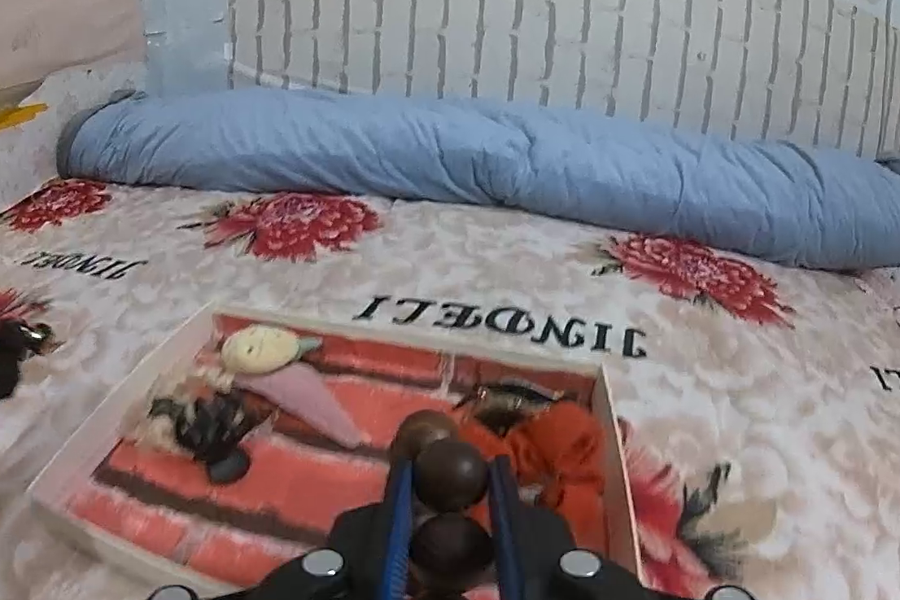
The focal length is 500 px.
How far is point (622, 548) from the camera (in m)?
0.24
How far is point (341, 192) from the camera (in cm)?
78.3
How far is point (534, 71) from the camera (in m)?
1.02
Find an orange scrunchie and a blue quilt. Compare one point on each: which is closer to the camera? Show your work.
Orange scrunchie: pixel (557, 448), depth ≈ 24.8 cm
Blue quilt: pixel (792, 205), depth ≈ 66.9 cm
Comparison: 24.8 < 66.9
Answer: orange scrunchie
